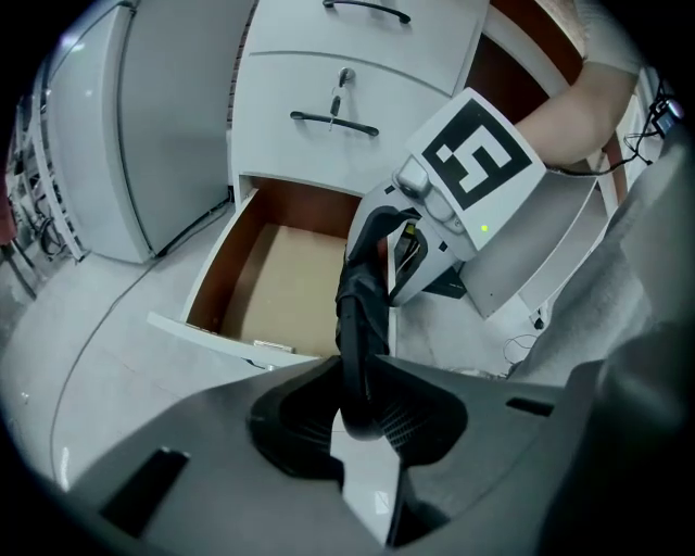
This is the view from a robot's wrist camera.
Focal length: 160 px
Q: Quick one: the surface at <445, 152> or the surface at <304, 332>, which is farther out from the camera?
A: It would be the surface at <304, 332>.
Q: Is the surface at <262, 261> less than 10 centimeters away from where the picture was taken?
A: No.
Q: Guess how far the surface at <217, 155> is from the lens.
A: Around 49.0 centimeters.
